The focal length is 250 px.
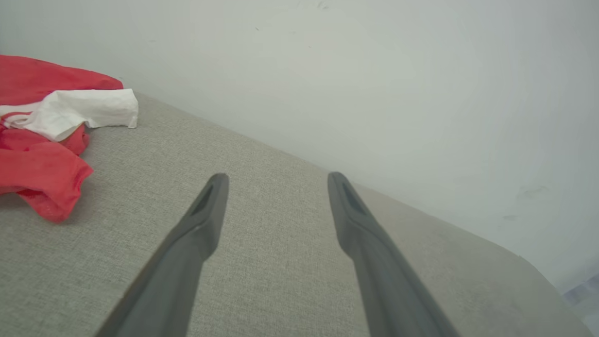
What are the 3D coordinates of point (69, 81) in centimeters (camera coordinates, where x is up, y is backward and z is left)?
(11.0, -29.1, 28.9)

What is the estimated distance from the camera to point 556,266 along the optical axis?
2.858ft

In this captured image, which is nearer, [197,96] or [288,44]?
[288,44]

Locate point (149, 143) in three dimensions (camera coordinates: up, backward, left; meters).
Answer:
(0.033, -0.324, 0.200)

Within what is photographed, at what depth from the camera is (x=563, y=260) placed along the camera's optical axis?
0.86 metres

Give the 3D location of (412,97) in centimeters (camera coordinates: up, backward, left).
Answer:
(16.4, -58.5, -25.7)

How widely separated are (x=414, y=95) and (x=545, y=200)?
53.1cm

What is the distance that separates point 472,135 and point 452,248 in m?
0.32

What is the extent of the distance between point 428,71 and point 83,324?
0.66 meters

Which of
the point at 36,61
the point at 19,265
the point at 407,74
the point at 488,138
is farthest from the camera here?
the point at 488,138

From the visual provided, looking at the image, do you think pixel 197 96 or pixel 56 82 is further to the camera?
pixel 197 96

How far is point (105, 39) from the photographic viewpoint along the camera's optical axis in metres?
0.53

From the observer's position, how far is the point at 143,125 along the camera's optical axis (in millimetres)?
354

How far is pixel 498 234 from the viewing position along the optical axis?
31.43 inches

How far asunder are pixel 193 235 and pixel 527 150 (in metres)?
0.84

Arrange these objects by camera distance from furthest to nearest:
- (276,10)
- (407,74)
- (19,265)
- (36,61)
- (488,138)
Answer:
(488,138)
(407,74)
(276,10)
(36,61)
(19,265)

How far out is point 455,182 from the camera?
70.3cm

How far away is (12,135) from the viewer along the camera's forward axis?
8.18 inches

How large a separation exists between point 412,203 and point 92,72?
30.51 inches

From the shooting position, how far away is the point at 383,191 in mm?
725

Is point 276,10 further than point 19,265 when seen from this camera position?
Yes

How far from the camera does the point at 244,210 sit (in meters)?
0.30

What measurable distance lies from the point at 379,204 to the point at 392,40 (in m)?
0.34
